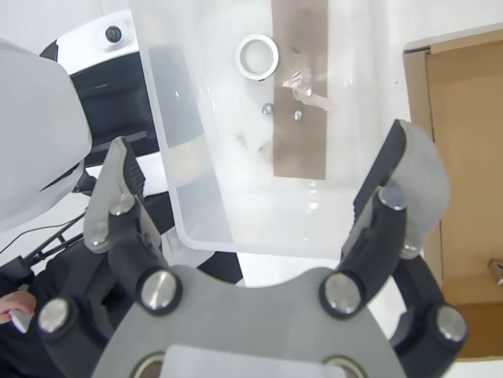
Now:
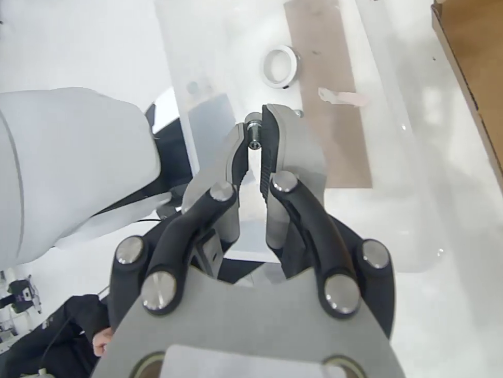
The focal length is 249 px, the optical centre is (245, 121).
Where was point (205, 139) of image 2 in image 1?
[174, 128]
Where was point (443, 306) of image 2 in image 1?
hidden
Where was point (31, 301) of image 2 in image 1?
out of view
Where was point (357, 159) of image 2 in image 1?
[315, 156]
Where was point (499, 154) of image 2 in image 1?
hidden
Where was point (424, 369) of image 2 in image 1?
hidden
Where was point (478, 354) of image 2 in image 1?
[377, 302]
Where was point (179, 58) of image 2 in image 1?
[151, 31]
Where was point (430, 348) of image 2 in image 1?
hidden
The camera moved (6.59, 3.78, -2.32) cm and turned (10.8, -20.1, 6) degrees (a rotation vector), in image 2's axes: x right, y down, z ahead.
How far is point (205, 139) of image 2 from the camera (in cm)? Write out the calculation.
Same point in image 1: (174, 128)
Lens distortion: small
Corrected for the turn = (174, 128) rotated by (-10.8, 20.1, -6) degrees = (266, 178)
Disparity in x = 266 - 205 = 61 px
Pixels from centre = 266 - 245 = 21 px
Depth = (focal length × move right - pixels from centre × move ahead) / disparity = (249 × 6.59 - 21 × (-2.32)) / 61 = (1640.91 - (-48.72)) / 61 = 1689.63 / 61 = 27.7 cm
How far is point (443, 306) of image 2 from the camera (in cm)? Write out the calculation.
Same point in image 1: hidden, so can't triangulate
Depth ≈ 21.9 cm
